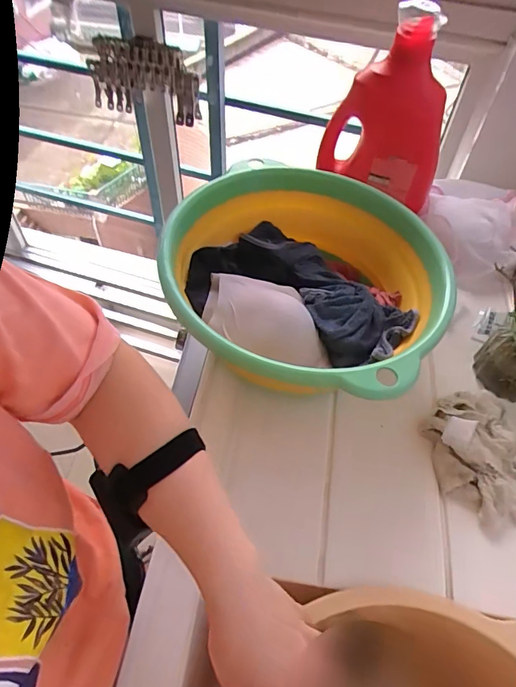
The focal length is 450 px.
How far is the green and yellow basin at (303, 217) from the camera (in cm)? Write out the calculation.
Edge pixels: (159, 278), (454, 278)
Physical size ≈ 38.5 cm
Size in the image = 454 - 159 = 295 px
Depth = focal length · physical size / size in the image = 450 · 38.5 / 295 = 58.7 cm
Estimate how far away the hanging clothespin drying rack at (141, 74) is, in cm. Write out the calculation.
Edge pixels: (86, 64), (199, 89)
Physical size ≈ 28.5 cm
Size in the image = √((199 - 86)² + (89 - 64)²) = 116 px
Depth = focal length · physical size / size in the image = 450 · 28.5 / 116 = 110.6 cm
